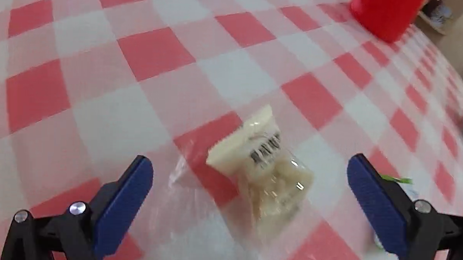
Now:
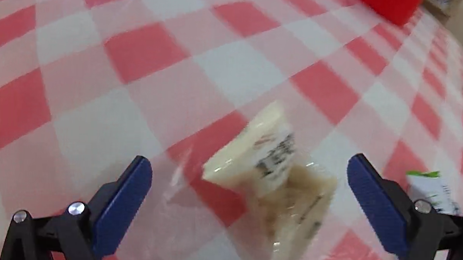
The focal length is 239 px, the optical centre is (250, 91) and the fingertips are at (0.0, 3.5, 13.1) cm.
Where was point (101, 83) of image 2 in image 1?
[115, 78]
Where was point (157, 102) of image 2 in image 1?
[165, 99]
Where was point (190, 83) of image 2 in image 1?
[194, 85]
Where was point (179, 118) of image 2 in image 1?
[184, 113]
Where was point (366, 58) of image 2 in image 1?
[352, 72]
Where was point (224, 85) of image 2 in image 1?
[223, 89]
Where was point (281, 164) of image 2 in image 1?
[269, 156]
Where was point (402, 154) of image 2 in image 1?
[377, 160]
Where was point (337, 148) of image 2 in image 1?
[318, 149]
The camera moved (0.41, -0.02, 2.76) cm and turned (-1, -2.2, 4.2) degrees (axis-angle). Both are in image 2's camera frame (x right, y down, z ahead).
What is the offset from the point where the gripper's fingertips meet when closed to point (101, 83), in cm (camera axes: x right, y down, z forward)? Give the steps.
Same point in image 1: (115, 78)
Lens distortion: too large to triangulate
Depth by eye ≈ 14.1 cm
Right of the camera ≈ -10.3 cm
Down from the camera ≈ -0.5 cm
Offset = (right, down, depth) − fingertips = (-10.3, -0.5, 14.1) − (0.0, 3.5, 13.1) = (-10.3, -4.0, 1.0) cm
Between the fingers? no
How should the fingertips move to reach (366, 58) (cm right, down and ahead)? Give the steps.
Same point in image 1: (352, 72)
Lens distortion: too large to triangulate
Depth by eye ≈ 26.4 cm
Right of the camera ≈ 14.0 cm
Down from the camera ≈ -4.0 cm
Offset = (right, down, depth) − fingertips = (14.0, -4.0, 26.4) − (0.0, 3.5, 13.1) = (14.0, -7.5, 13.3) cm
Between the fingers? no
